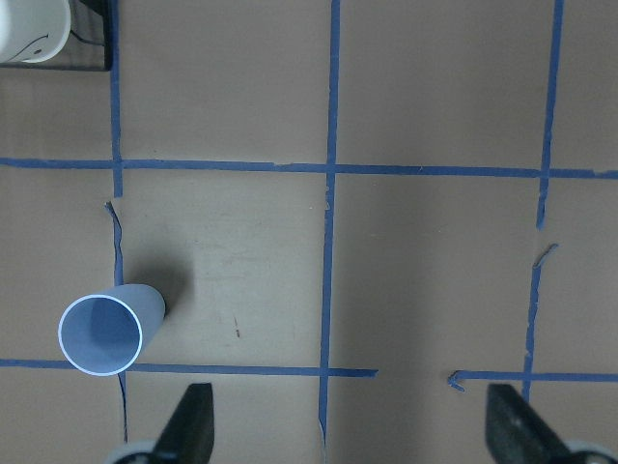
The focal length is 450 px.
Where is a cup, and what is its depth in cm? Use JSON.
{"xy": [106, 328], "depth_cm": 49.1}
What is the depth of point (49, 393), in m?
0.54
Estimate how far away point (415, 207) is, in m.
0.51
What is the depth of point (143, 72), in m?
0.49
